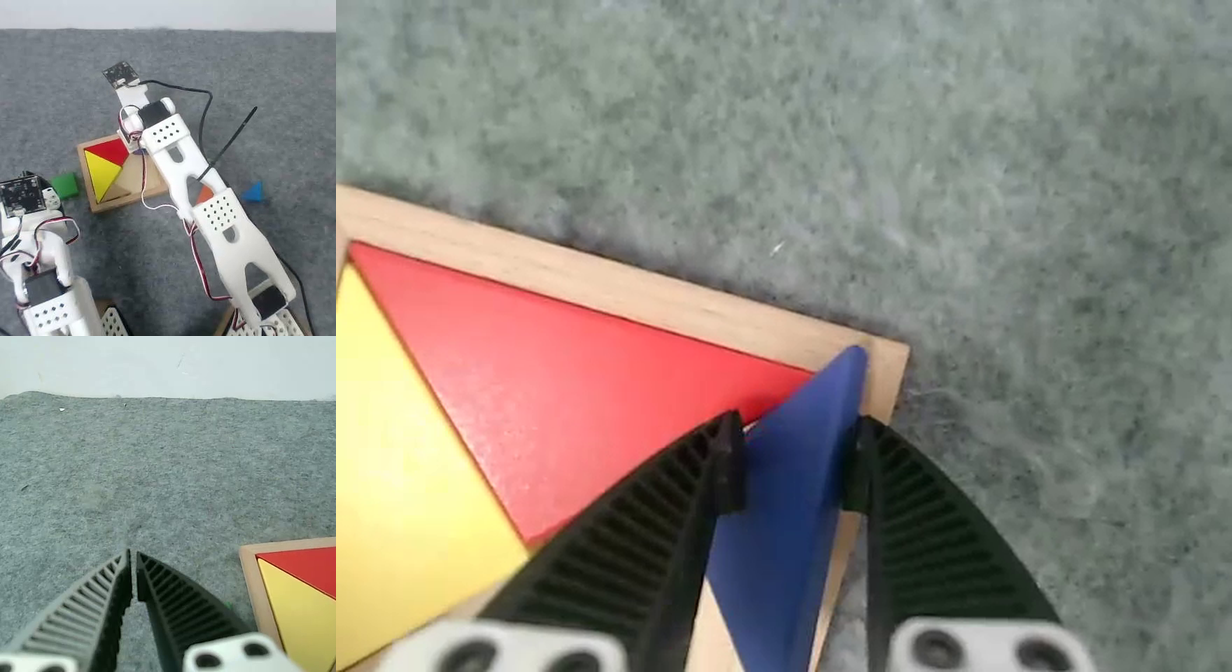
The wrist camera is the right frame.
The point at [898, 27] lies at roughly 12.7 cm from the camera.
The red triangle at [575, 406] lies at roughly 12.4 cm from the camera.
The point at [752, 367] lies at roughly 12.4 cm from the camera.
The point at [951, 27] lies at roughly 12.7 cm from the camera.
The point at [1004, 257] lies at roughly 13.1 cm from the camera.
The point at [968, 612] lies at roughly 8.1 cm from the camera.
